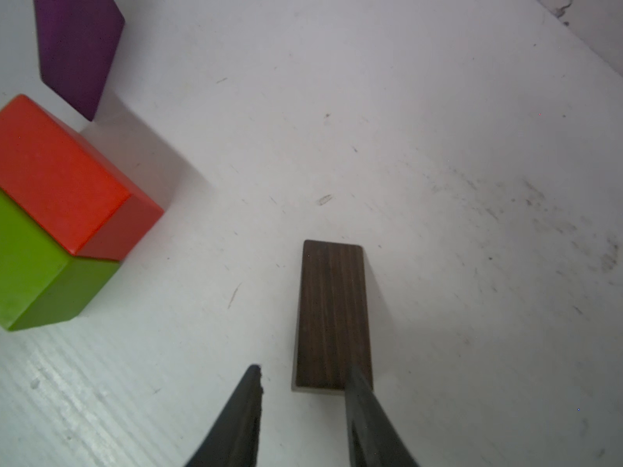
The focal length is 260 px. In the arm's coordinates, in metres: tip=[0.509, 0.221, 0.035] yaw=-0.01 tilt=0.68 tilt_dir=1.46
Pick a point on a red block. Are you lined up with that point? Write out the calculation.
Red block: at (40, 161)
Going straight down, the gripper lands at: (293, 362)
Error right in the image ≈ -0.098 m
Error up in the image ≈ 0.073 m
Image right, in the arm's axes = (cos(yaw), sin(yaw)) = (cos(-0.01), sin(-0.01)) = (1.000, -0.010)
Image up, in the arm's axes = (-sin(yaw), cos(yaw)) = (0.010, 1.000)
Move = error right × image right + error up × image up = -0.098 × (1.000, -0.010) + 0.073 × (0.010, 1.000) = (-0.097, 0.074) m
Goal = tip + move = (0.509, 0.221) + (-0.097, 0.074) = (0.412, 0.295) m
Length of the move = √((-0.097)² + 0.074²) = 0.122 m
Lined up (within 0.02 m)? 0.122 ≥ 0.02, so no
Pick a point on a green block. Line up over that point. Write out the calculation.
Green block: at (32, 284)
Going straight down, the gripper lands at: (293, 362)
Error right in the image ≈ -0.093 m
Error up in the image ≈ 0.030 m
Image right, in the arm's axes = (cos(yaw), sin(yaw)) = (cos(-0.01), sin(-0.01)) = (1.000, -0.010)
Image up, in the arm's axes = (-sin(yaw), cos(yaw)) = (0.010, 1.000)
Move = error right × image right + error up × image up = -0.093 × (1.000, -0.010) + 0.030 × (0.010, 1.000) = (-0.093, 0.031) m
Goal = tip + move = (0.509, 0.221) + (-0.093, 0.031) = (0.416, 0.252) m
Length of the move = √((-0.093)² + 0.031²) = 0.098 m
Lined up already (within 0.02 m)? 0.098 ≥ 0.02, so no
